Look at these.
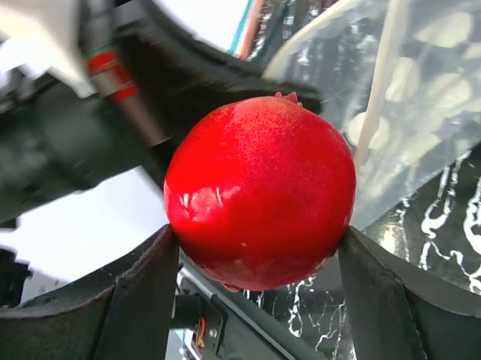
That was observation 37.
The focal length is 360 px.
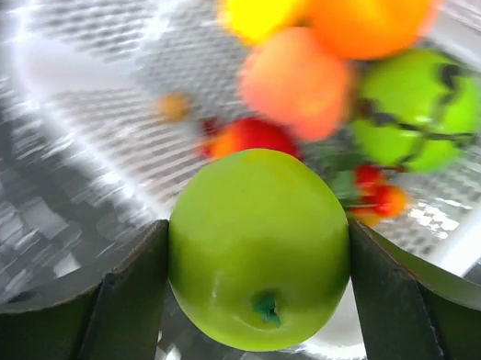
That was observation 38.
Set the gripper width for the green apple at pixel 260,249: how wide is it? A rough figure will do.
0.07 meters

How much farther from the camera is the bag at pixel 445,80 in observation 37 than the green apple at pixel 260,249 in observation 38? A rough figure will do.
0.24 meters

